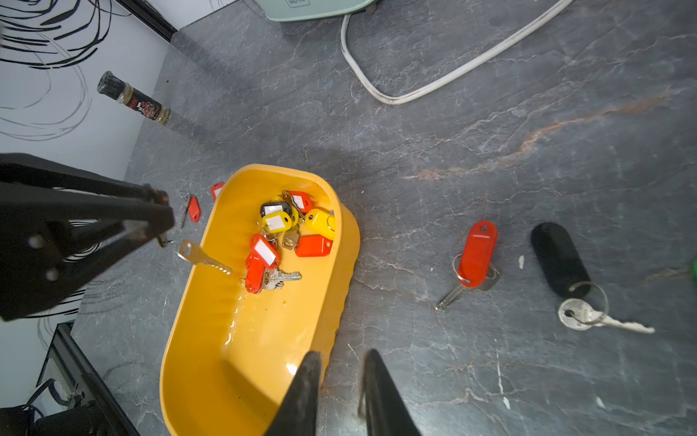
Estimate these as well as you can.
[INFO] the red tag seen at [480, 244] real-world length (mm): 49
